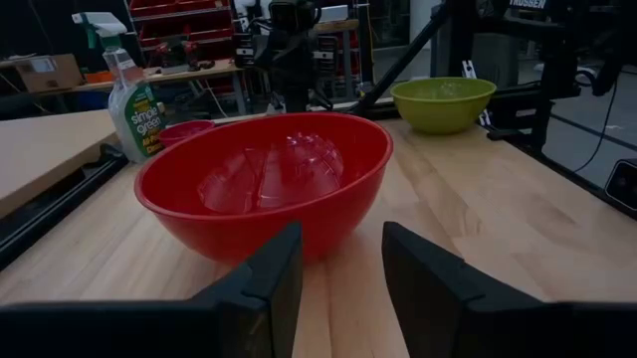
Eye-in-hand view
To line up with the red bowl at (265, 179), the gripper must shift left.
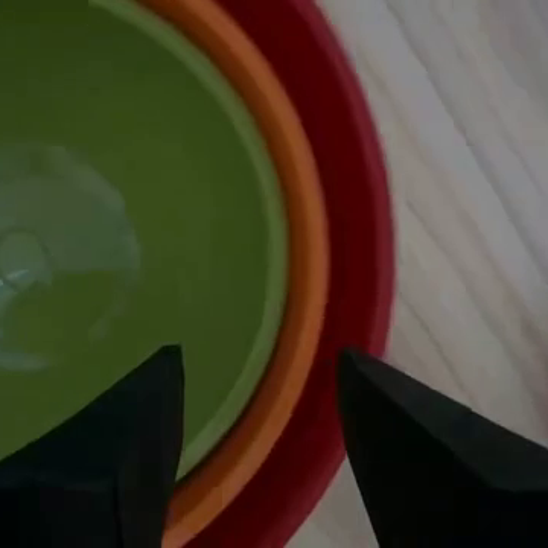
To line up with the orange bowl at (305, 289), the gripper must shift right.
